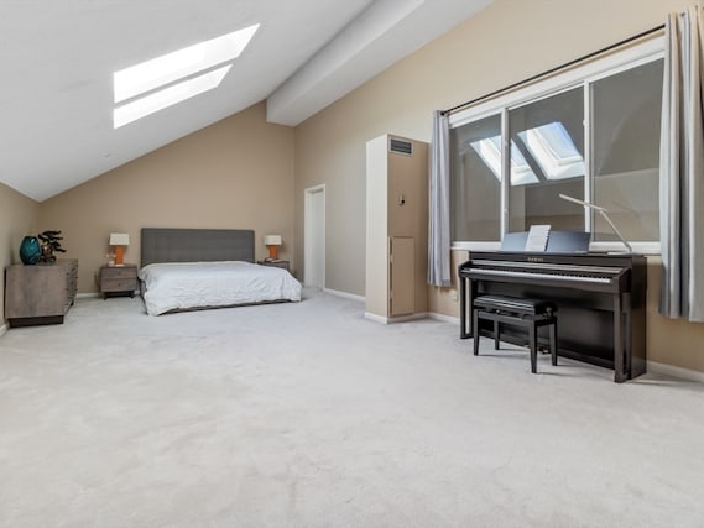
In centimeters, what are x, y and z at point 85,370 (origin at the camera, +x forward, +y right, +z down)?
(283, -181, 73)

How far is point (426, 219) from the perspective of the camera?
4.80 meters

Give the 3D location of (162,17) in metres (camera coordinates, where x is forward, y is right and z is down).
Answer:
(2.32, -1.06, -1.38)

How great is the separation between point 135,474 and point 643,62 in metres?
3.94

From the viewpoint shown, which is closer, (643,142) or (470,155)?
(643,142)

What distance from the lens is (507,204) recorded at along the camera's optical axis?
405 cm

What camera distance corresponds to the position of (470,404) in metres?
2.25

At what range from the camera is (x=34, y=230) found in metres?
5.82

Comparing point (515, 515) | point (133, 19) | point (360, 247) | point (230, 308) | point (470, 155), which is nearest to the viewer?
point (515, 515)

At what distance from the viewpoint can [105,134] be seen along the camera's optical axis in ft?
13.5

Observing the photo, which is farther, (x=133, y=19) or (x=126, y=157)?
(x=126, y=157)

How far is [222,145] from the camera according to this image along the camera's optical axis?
7.52 m

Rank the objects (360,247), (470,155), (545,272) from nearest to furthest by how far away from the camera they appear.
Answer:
1. (545,272)
2. (470,155)
3. (360,247)

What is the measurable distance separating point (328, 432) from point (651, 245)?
2563mm

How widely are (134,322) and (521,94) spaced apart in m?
4.55

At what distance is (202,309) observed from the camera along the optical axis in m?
5.23

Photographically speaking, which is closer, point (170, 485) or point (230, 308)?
point (170, 485)

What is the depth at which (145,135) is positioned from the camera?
5247mm

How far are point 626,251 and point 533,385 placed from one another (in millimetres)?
1294

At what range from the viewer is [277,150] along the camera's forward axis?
806cm

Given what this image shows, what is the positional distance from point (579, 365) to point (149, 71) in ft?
13.7

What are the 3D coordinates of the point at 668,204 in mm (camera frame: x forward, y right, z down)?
(2599, 2009, -377)

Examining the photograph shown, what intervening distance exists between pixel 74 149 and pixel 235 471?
3861mm
